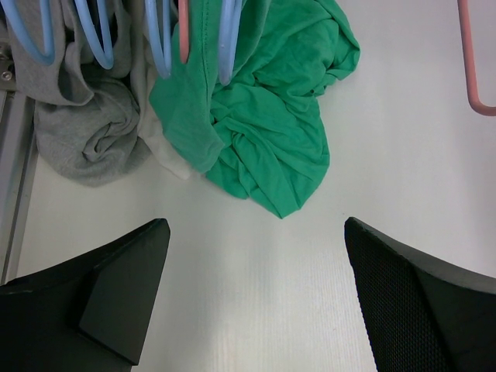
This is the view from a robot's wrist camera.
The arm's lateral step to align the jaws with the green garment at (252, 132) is 0.3 cm left.
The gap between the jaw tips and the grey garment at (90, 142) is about 27.8 cm.
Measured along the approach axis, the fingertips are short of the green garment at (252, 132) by 21.5 cm.
